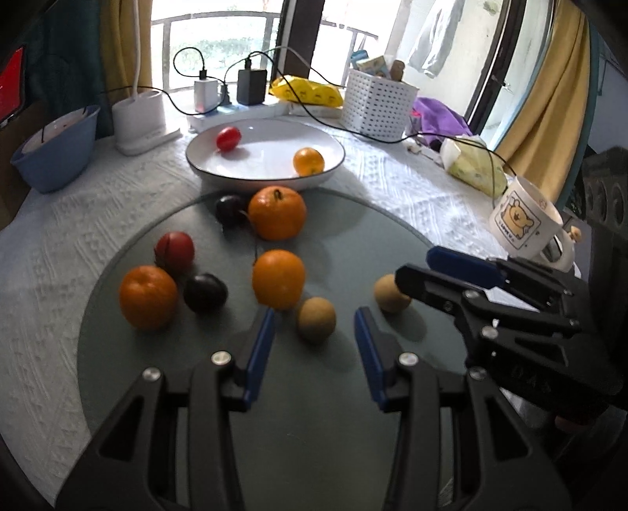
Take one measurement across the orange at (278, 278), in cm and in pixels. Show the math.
Physical size: about 3.1 cm
Edges: (252, 271), (303, 286)
Apparent size = sqrt((303 - 252)^2 + (286 - 271)^2) = 53 px
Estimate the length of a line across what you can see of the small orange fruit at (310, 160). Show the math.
Physical size: about 3.1 cm
Edges: (292, 164), (323, 158)
Apparent size = sqrt((323 - 292)^2 + (164 - 158)^2) = 32 px
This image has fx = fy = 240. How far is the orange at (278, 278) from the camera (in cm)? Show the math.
Distance from the camera = focal length * physical size / apparent size = 240 * 3.1 / 53 = 14.0 cm
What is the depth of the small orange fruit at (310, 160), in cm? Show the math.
Distance from the camera = focal length * physical size / apparent size = 240 * 3.1 / 32 = 23.2 cm
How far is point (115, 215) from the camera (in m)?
0.18
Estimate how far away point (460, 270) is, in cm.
13.7
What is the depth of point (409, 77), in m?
1.47
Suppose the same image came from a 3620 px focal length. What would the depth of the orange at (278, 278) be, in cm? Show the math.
Distance from the camera = focal length * physical size / apparent size = 3620 * 3.1 / 53 = 211.7 cm
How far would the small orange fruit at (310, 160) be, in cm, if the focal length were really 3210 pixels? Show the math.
Distance from the camera = focal length * physical size / apparent size = 3210 * 3.1 / 32 = 311.0 cm
